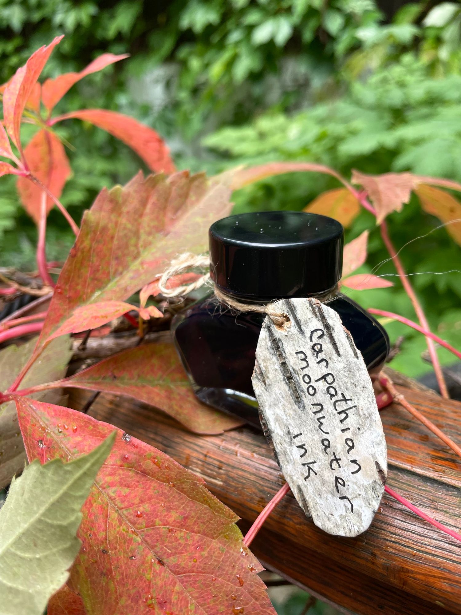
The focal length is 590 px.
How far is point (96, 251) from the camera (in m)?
0.18
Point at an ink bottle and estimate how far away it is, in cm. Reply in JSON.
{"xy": [264, 279], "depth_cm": 15.1}
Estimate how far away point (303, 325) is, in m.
0.15
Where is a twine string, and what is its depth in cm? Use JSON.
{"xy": [220, 295], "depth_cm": 16.5}
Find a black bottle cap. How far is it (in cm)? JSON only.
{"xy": [275, 254], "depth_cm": 14.8}
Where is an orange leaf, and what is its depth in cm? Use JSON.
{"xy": [147, 527], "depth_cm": 13.8}
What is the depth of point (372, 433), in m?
0.15
